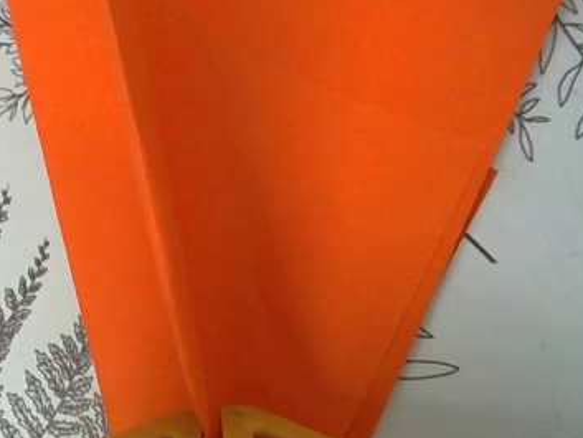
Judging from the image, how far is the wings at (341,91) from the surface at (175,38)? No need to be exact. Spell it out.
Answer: Three centimetres
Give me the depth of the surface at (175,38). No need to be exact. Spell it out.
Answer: Ten centimetres
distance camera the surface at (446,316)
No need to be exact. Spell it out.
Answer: Nine centimetres
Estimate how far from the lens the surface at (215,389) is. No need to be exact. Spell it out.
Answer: Ten centimetres
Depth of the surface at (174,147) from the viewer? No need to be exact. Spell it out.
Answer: Ten centimetres
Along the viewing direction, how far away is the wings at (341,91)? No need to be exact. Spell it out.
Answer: Ten centimetres
